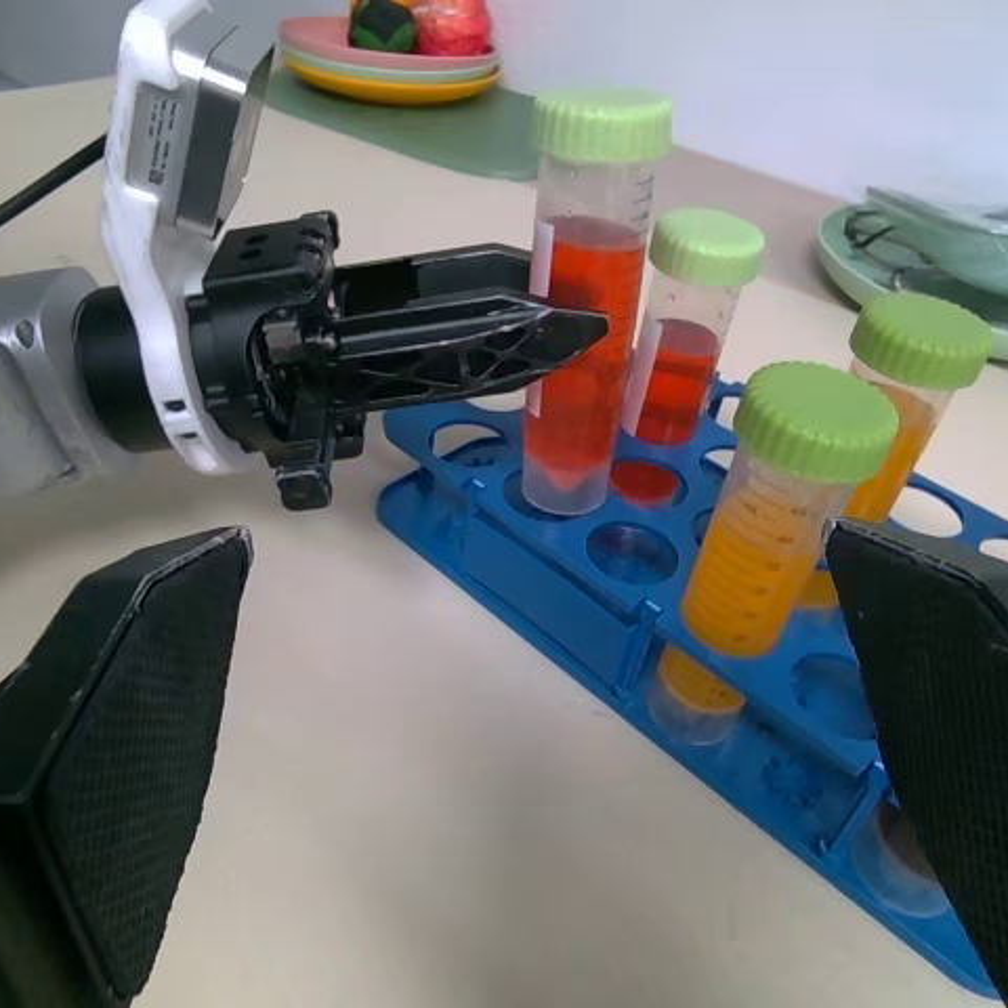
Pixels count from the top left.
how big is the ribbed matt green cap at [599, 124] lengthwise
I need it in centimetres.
3.1

